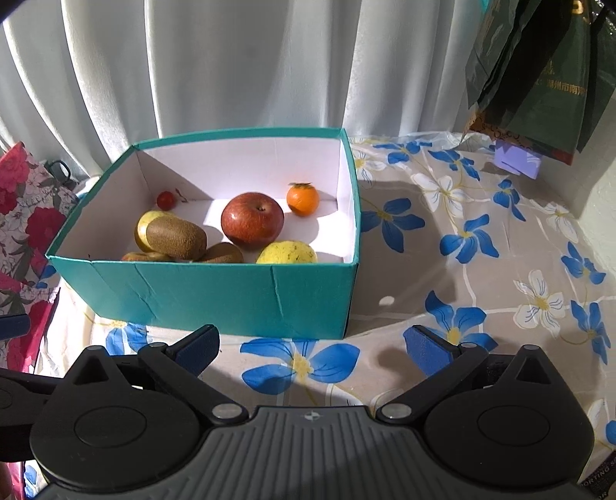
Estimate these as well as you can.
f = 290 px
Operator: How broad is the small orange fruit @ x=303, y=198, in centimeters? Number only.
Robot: 4.2
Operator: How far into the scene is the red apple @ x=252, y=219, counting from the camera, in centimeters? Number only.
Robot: 29.2
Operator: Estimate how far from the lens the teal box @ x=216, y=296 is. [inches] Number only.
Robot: 8.1
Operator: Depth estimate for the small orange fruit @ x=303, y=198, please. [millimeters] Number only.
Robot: 346
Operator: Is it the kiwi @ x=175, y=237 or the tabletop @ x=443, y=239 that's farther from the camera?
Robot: tabletop
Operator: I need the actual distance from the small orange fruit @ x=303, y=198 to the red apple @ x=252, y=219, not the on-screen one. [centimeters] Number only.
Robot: 8.2
